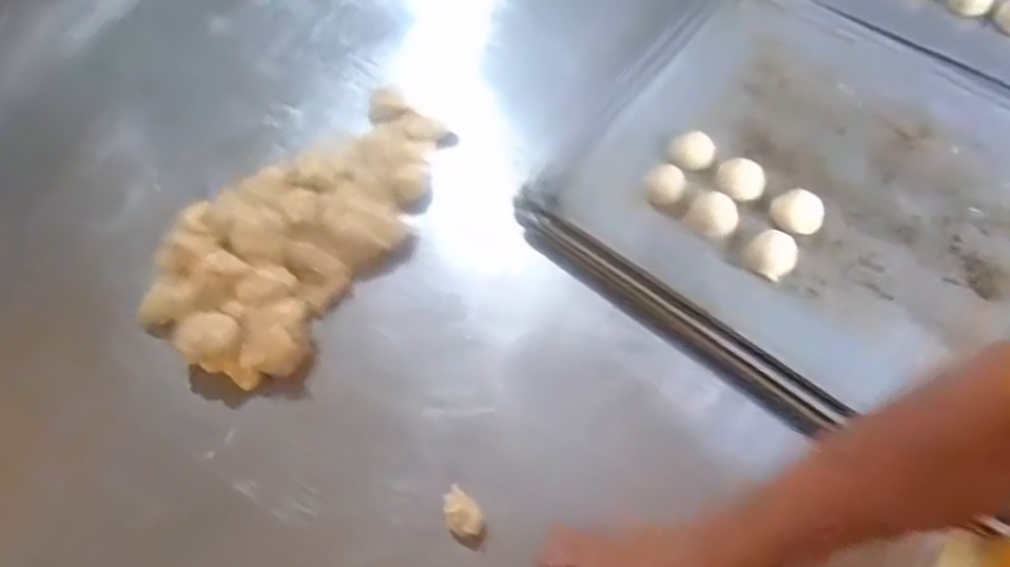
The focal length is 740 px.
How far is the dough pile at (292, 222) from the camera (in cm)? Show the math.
Opposite edges: (401, 95), (183, 355)
True size ≈ 32.4 cm
Apparent size = sqrt((401 - 183)^2 + (355 - 95)^2) = 339 px
Distance = focal length * true size / apparent size = 740 * 32.4 / 339 = 70.7 cm
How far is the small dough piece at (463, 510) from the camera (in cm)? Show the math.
Opposite edges: (456, 483), (456, 533)
True size ≈ 3.9 cm
Apparent size = 533 - 483 = 50 px
Distance = focal length * true size / apparent size = 740 * 3.9 / 50 = 57.7 cm
